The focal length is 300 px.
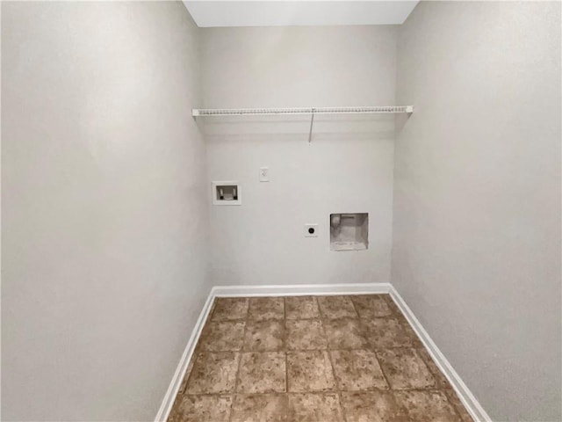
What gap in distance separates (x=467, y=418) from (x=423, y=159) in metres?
1.49

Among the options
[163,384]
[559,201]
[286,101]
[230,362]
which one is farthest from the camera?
[286,101]

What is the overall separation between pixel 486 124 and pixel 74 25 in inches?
64.7

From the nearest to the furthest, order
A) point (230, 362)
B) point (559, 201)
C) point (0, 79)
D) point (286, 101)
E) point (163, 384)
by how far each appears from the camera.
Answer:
point (0, 79), point (559, 201), point (163, 384), point (230, 362), point (286, 101)

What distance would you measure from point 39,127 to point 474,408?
6.94 ft

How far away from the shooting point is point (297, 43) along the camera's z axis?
7.86 feet

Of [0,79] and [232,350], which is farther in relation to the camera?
[232,350]

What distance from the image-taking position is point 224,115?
7.93ft

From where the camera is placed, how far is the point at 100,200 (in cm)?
100

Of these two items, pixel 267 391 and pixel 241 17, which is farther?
pixel 241 17

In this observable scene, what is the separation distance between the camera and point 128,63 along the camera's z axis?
1196mm

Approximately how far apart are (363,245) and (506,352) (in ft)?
4.86

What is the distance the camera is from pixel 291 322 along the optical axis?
7.62ft

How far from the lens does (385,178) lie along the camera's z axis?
2.59 metres

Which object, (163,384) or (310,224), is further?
(310,224)

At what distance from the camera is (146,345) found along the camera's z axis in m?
1.34

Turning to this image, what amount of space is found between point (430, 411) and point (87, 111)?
202cm

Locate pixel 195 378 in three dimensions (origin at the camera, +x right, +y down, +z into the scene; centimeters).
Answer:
(-51, 100, 177)

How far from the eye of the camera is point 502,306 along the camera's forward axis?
1.30 metres

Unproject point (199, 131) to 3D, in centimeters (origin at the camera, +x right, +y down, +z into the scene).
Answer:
(-65, -63, 236)

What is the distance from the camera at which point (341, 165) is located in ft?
8.42

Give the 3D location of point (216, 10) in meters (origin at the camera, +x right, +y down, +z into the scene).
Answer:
(-0.46, -1.42, 2.09)

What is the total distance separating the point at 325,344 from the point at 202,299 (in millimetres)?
1017
